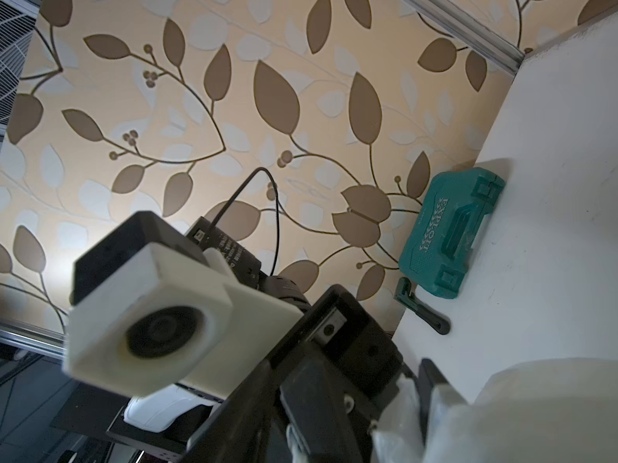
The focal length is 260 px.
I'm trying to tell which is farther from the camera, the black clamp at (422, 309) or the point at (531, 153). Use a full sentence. Of the black clamp at (422, 309) and the point at (531, 153), the one with the larger depth is the black clamp at (422, 309).
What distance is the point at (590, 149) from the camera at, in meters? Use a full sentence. The distance between the lens and the point at (590, 149) is 0.314 m.
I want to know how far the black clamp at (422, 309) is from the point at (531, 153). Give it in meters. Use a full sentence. The estimated distance from the point at (531, 153) to the black clamp at (422, 309) is 0.340 m.
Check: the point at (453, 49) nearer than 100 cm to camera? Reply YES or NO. YES
